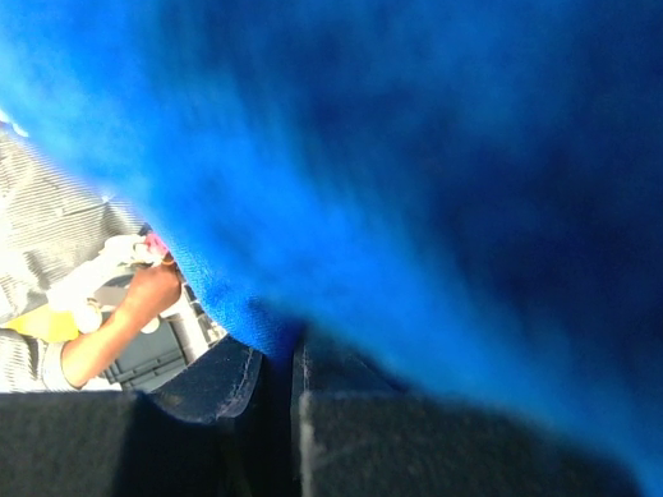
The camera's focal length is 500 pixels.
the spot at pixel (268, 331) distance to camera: 10.2cm.
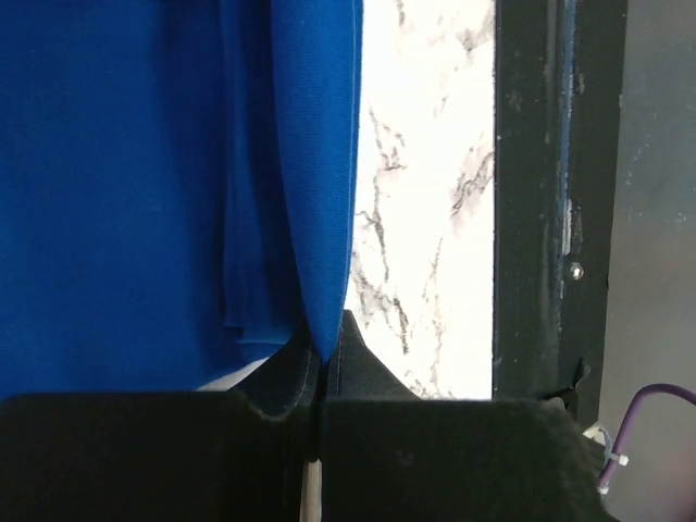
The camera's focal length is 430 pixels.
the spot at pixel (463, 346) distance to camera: 23.8cm.
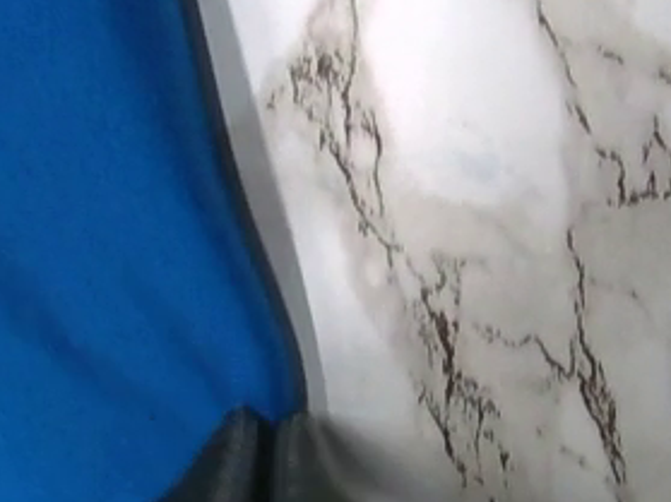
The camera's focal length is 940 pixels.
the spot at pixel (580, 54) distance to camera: 11.8cm.
